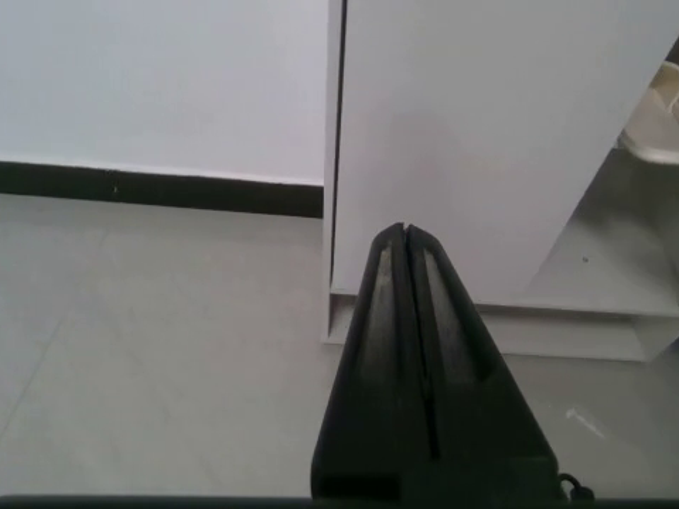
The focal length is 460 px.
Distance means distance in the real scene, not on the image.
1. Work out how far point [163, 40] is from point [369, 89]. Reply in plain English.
Somewhere around 31.3 cm.
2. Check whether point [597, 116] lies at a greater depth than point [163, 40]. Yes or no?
no
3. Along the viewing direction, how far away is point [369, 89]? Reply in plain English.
Around 29.1 cm.
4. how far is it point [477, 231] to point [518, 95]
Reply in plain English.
Looks like 12.4 cm.
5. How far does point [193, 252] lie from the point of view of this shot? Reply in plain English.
Its depth is about 60.5 cm.
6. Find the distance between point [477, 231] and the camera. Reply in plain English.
Estimated at 38.1 cm.
